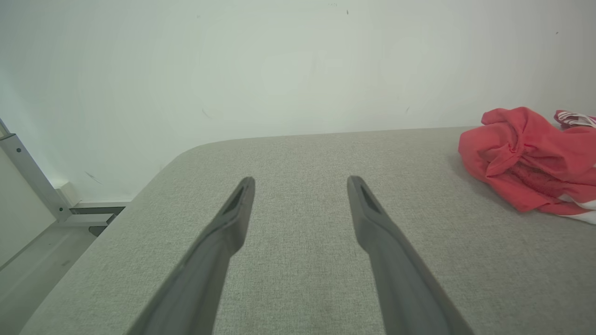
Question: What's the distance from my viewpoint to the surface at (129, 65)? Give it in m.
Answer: 0.597

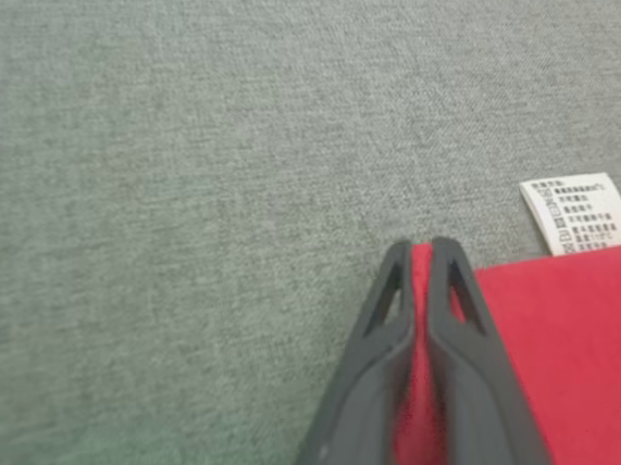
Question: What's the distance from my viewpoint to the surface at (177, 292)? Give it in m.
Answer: 0.107

